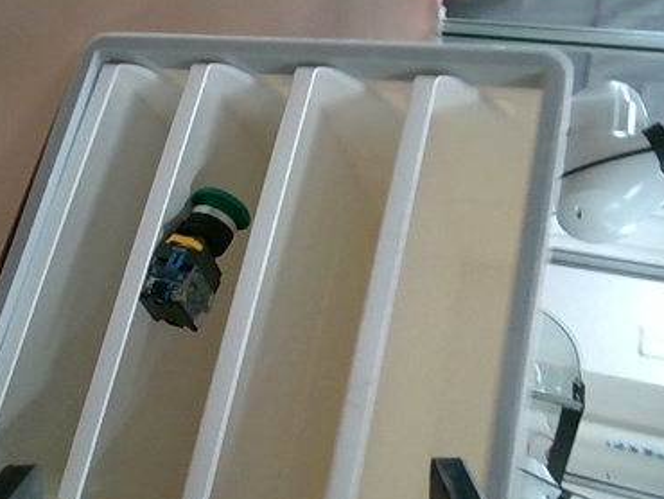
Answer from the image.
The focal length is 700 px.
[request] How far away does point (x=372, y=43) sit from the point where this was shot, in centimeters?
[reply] 37.5 centimeters
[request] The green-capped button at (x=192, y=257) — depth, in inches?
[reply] 14.8 inches
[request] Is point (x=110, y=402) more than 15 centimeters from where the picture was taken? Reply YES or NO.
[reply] YES
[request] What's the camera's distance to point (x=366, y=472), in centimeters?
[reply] 31.8 centimeters
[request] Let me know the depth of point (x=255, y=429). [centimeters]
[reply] 35.8 centimeters
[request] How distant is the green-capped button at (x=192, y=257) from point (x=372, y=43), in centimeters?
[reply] 15.2 centimeters
